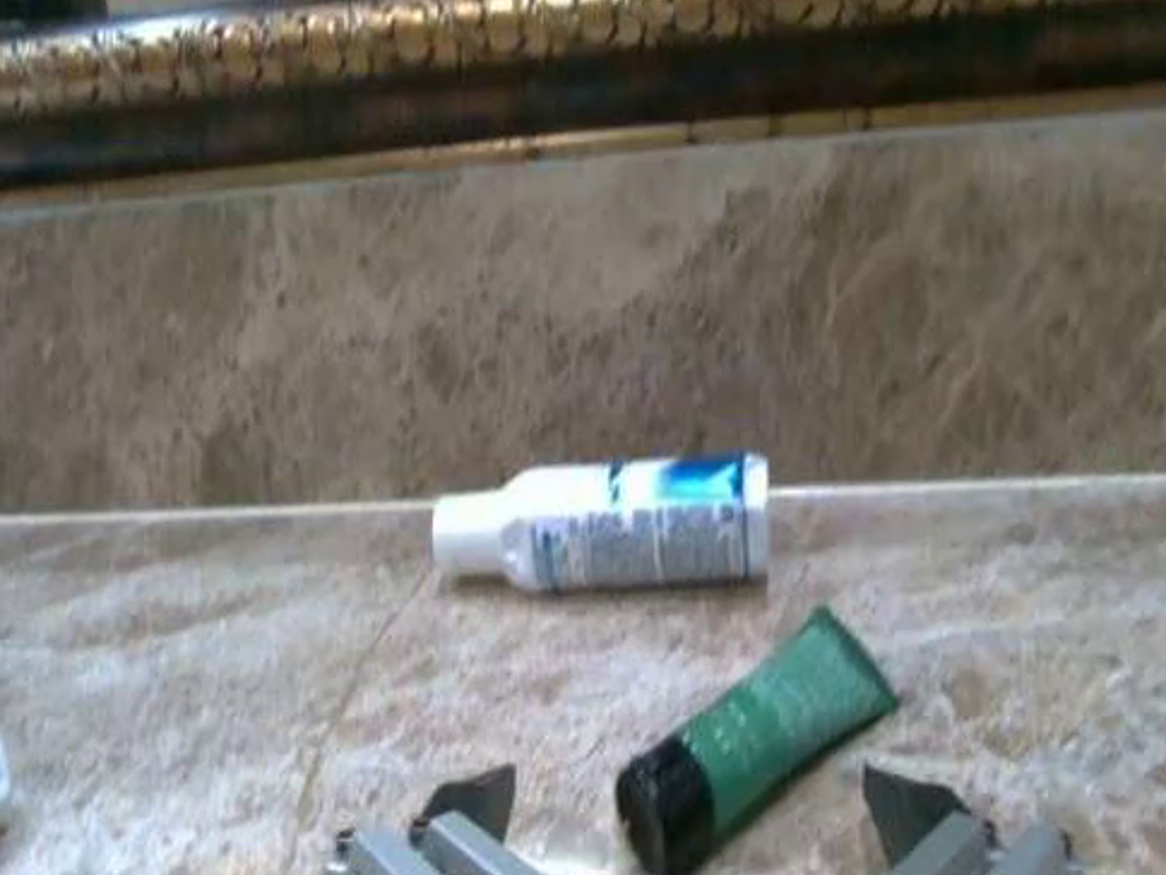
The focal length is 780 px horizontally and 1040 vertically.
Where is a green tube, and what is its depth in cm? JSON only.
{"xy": [756, 731], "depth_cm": 22.6}
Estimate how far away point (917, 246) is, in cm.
34.4
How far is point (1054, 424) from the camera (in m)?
0.361
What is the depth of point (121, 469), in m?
0.421
